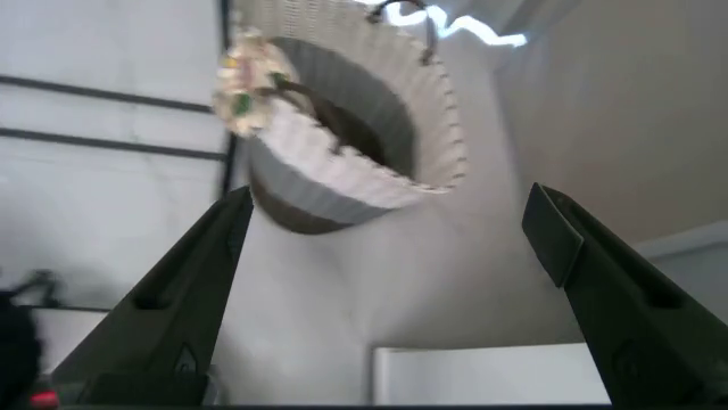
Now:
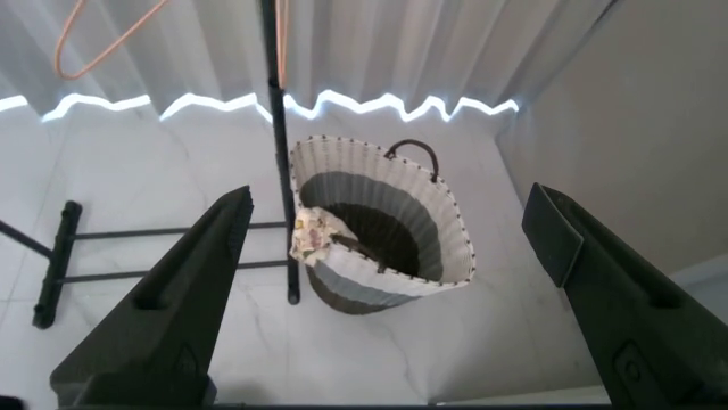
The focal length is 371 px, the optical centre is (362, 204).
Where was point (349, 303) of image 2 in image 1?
[293, 212]
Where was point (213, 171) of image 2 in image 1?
[145, 32]
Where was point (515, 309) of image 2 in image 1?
[484, 259]
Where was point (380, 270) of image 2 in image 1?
[337, 149]
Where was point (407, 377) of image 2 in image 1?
[350, 316]
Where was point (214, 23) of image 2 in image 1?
out of view
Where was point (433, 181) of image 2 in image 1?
[426, 63]
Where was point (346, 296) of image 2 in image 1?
[289, 200]
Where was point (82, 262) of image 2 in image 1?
out of view
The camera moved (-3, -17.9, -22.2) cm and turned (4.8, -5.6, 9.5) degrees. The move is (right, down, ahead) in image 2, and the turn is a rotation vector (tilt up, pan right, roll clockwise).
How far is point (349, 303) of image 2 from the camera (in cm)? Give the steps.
In image 1: (293, 212)
Lens distortion: small
Corrected for the turn = (293, 212) rotated by (-4.8, 5.6, -9.5) degrees = (334, 251)
Disparity in y = 251 - 303 = -52 px
Pixels from centre = 251 - 204 = 47 px
Depth = (focal length × move down - pixels from centre × move ahead) / disparity = (371 × (-17.9) - 47 × (-22.2)) / (-52) = (-6640.9 - (-1043.4)) / (-52) = -5597.5 / (-52) = 107.6 cm
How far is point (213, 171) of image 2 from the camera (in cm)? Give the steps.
In image 1: (145, 32)
Lens distortion: small
Corrected for the turn = (145, 32) rotated by (-4.8, 5.6, -9.5) degrees = (176, 108)
Disparity in y = 108 - 171 = -63 px
Pixels from centre = 108 - 204 = -96 px
Depth = (focal length × move down - pixels from centre × move ahead) / disparity = (371 × (-17.9) - (-96) × (-22.2)) / (-63) = (-6640.9 - 2131.2) / (-63) = -8772.1 / (-63) = 139.2 cm
